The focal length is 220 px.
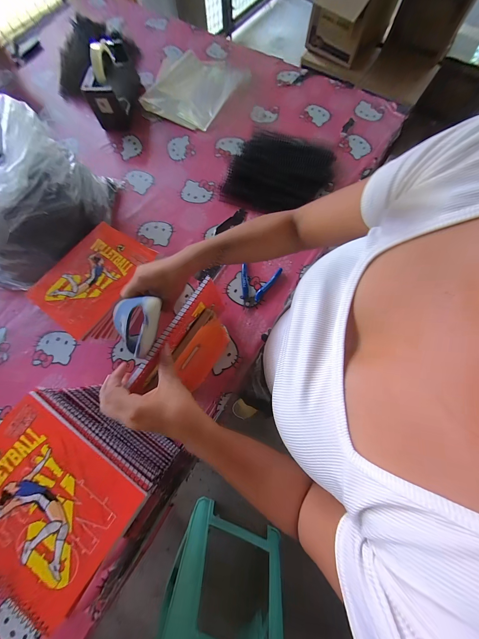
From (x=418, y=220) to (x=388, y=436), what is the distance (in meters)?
0.163

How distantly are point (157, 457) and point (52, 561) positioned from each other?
13.1cm

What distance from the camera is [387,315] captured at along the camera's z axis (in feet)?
0.590

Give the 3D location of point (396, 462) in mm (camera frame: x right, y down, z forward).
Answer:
(97, 88, 139)

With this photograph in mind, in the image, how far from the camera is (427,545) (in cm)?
11.4

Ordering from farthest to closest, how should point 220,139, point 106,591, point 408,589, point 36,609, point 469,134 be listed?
point 220,139 > point 106,591 > point 36,609 > point 469,134 > point 408,589

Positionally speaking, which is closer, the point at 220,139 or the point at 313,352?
the point at 313,352

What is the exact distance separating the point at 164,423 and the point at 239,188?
517mm

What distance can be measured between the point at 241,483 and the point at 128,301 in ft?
0.938

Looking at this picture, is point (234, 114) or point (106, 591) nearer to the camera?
point (106, 591)

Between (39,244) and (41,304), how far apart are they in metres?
0.113

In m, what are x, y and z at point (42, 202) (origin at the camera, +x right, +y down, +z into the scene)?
(-0.353, -0.212, 0.404)

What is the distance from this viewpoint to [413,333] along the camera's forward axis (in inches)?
6.46

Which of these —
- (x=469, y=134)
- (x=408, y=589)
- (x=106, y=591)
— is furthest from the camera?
(x=106, y=591)

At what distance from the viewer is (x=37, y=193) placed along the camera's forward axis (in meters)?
0.399

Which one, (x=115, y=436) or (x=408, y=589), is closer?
(x=408, y=589)

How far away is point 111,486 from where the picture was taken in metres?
0.264

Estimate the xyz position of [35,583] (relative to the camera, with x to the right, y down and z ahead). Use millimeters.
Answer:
(-212, 273, 242)

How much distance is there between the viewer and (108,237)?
0.449 metres

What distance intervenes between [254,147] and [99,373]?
625 millimetres

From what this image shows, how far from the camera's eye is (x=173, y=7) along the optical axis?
140.5 cm

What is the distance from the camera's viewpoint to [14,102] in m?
0.383

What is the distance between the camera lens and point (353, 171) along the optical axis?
551 mm
